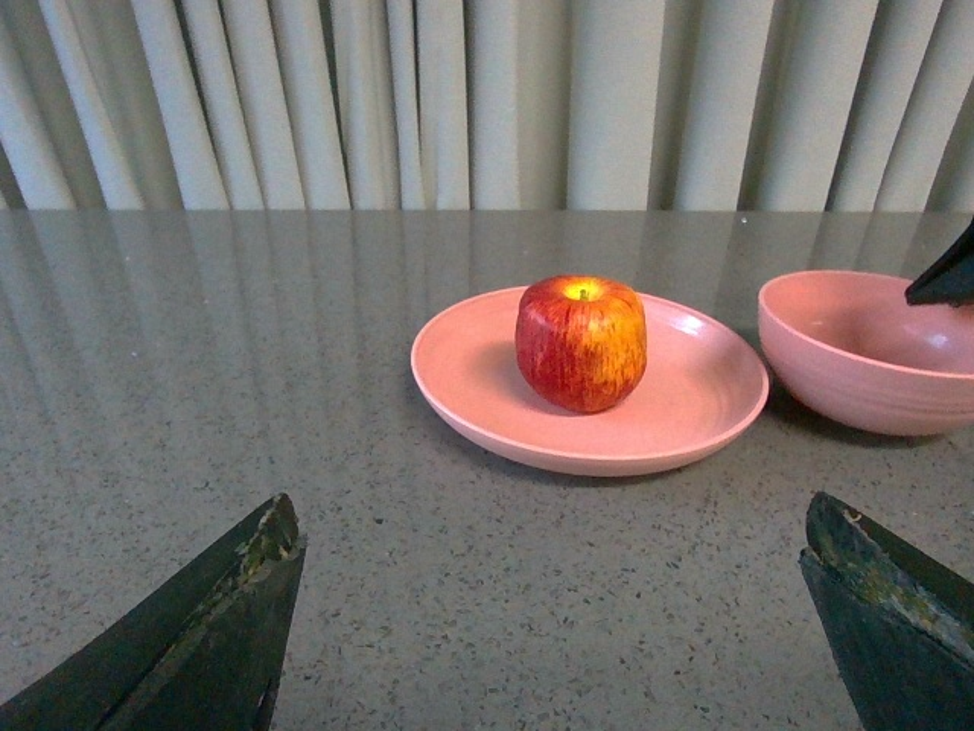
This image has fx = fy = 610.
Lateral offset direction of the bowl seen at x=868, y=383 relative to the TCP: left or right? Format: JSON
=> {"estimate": "right"}
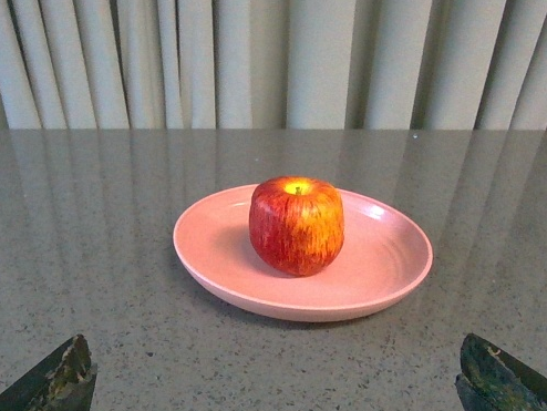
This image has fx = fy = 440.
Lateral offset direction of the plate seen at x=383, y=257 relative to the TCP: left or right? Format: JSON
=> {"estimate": "right"}
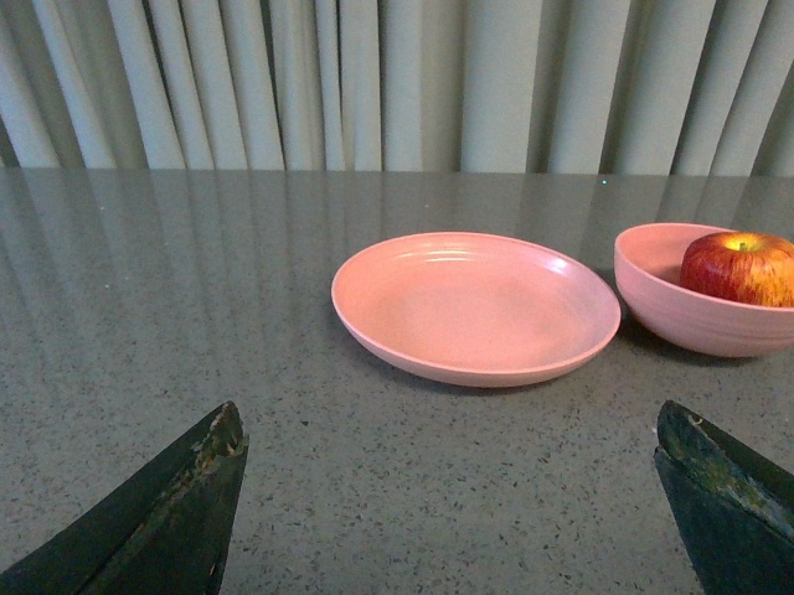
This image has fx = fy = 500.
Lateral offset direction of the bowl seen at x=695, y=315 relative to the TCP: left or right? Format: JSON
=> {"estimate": "right"}
